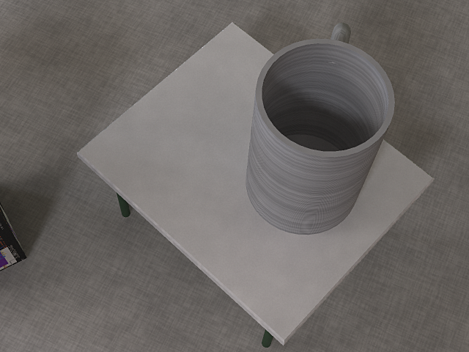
how wide would u say the mug located at (x=316, y=116) is Approx. 2.7 in
depth from camera for the mug located at (x=316, y=116) Approx. 17.5 in
